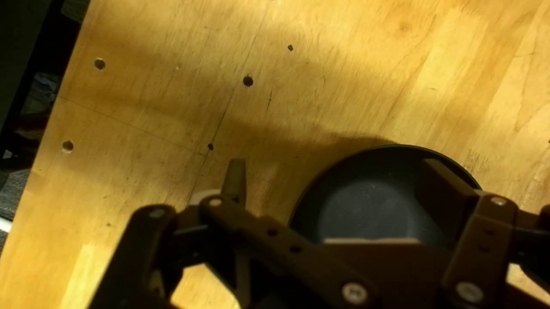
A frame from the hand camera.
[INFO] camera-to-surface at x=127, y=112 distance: 30 cm
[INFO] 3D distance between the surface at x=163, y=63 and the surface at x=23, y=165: 18 cm
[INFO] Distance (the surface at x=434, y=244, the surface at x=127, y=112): 33 cm
